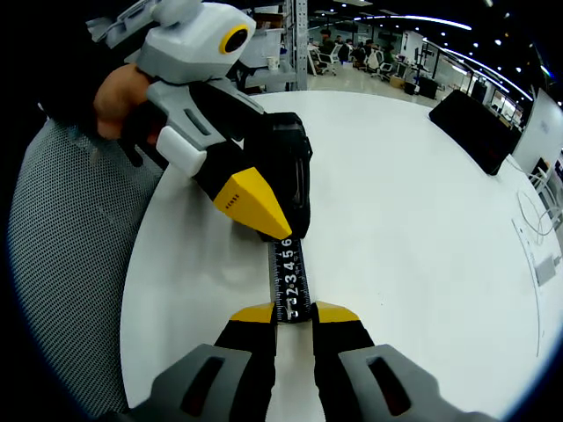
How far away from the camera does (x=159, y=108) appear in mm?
82

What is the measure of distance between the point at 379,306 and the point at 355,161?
17.1cm

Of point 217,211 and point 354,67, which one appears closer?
point 217,211

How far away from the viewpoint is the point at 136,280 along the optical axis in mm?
134

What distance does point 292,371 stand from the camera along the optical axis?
0.096m

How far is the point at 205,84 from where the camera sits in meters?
0.122

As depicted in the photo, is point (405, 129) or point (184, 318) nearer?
point (184, 318)

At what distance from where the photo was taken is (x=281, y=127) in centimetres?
11.4

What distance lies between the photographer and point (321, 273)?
140 millimetres

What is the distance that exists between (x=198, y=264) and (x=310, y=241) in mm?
100

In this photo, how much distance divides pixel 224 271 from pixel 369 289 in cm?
11.7

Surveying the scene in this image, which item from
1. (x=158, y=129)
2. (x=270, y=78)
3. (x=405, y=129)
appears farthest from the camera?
(x=270, y=78)

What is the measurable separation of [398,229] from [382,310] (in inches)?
3.17

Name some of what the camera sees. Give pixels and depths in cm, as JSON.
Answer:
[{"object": "blade", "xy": [288, 273], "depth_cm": 12.6}, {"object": "black tape measure case", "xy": [287, 167], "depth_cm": 11.7}]

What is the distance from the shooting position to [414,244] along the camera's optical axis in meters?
0.148

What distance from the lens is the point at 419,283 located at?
0.414 ft

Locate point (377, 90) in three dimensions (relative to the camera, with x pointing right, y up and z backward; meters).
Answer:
(1.681, 2.401, -2.656)

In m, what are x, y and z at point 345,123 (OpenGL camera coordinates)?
(0.096, 0.159, -0.282)
